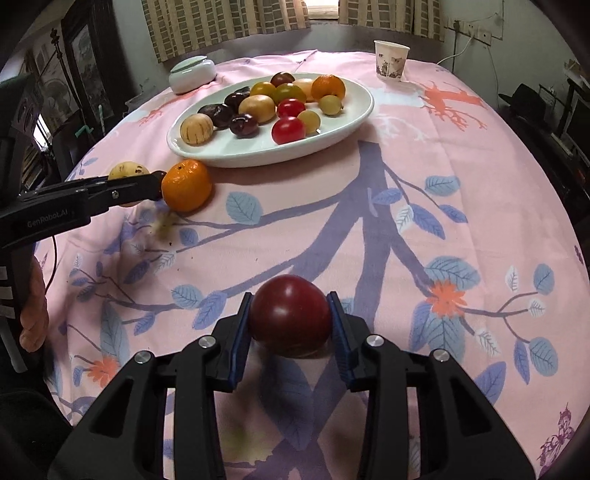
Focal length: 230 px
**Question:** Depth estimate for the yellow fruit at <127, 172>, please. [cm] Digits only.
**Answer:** 13.0

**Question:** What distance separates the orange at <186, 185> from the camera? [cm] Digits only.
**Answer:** 17.0

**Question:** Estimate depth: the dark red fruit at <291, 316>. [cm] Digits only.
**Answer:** 9.2

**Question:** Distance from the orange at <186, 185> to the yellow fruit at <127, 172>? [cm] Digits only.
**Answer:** 5.3

